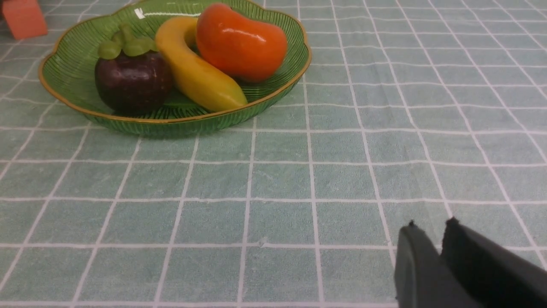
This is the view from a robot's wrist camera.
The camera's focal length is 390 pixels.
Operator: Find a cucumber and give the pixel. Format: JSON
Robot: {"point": null}
Operator: Locate the plate and estimate the distance from the camera (millimeters). Format: JSON
Robot: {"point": [69, 72], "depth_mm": 361}
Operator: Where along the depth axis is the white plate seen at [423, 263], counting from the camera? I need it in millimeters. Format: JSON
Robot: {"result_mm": null}
